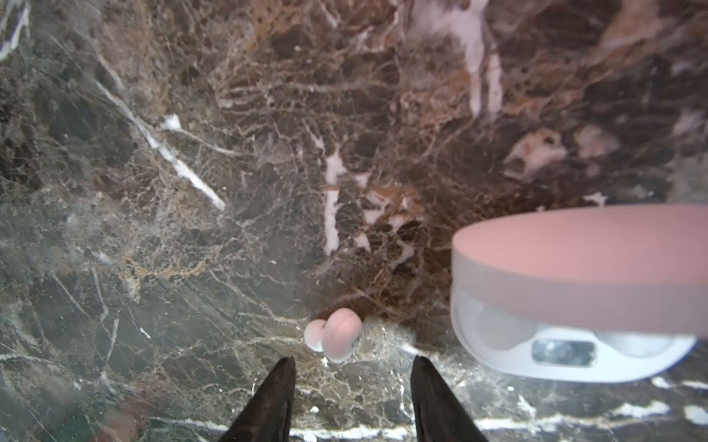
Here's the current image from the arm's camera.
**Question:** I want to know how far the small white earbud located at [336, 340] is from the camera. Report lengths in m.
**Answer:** 0.098 meters

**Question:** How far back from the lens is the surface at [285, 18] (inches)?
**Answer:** 3.5 inches

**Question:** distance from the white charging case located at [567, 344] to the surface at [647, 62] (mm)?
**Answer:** 75 millimeters

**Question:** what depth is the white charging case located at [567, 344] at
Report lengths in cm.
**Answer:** 7.3 centimeters

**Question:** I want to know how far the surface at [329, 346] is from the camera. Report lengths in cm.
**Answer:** 10.0 centimeters

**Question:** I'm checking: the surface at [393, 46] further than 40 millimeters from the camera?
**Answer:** Yep

